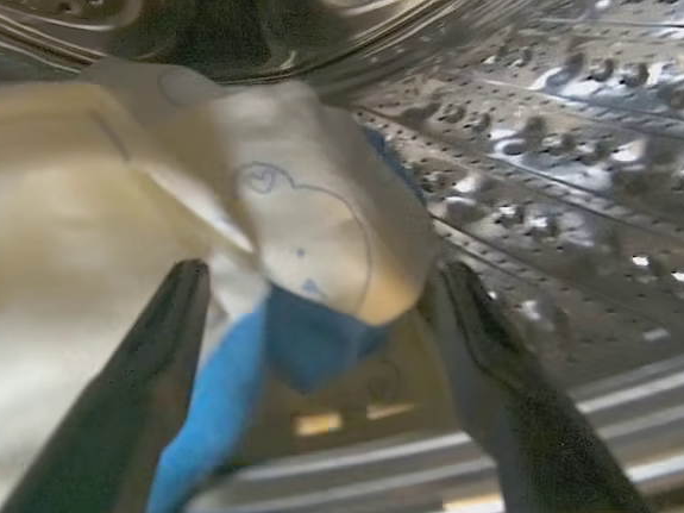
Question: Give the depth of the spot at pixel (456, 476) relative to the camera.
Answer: About 15.0 cm.

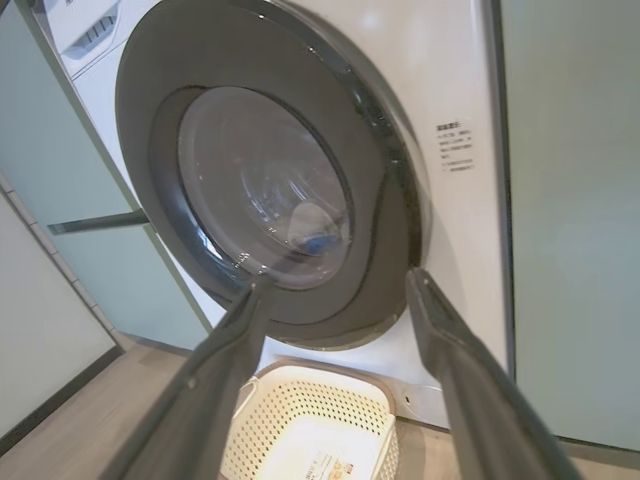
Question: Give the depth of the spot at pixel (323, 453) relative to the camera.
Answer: About 58.4 cm.

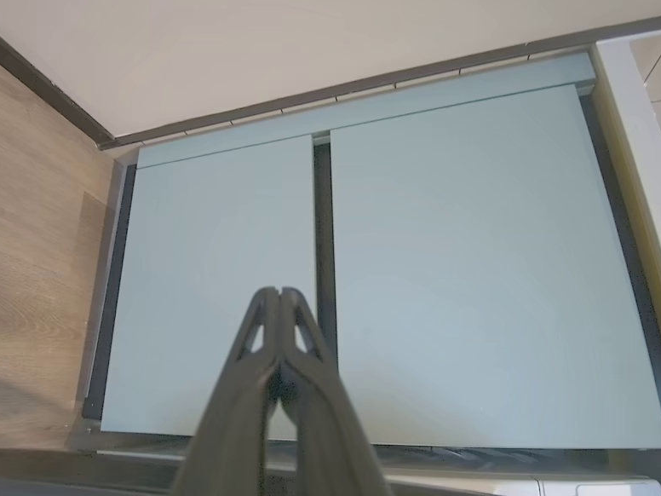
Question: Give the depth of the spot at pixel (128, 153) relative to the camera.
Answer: About 86.7 cm.

